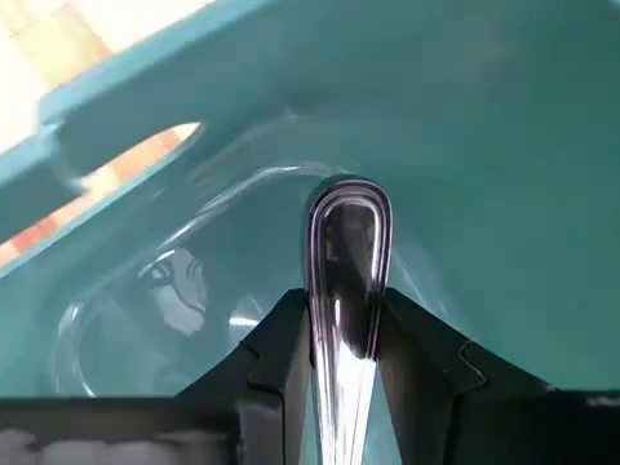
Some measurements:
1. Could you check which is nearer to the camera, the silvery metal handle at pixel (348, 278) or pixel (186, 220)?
the silvery metal handle at pixel (348, 278)
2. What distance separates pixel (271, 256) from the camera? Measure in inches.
6.3 inches
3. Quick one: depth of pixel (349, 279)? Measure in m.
0.099 meters
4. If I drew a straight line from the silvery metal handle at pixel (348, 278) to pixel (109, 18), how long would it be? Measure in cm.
12.6 centimeters
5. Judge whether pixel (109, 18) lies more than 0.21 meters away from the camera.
no
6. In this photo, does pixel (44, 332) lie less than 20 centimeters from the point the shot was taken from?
yes
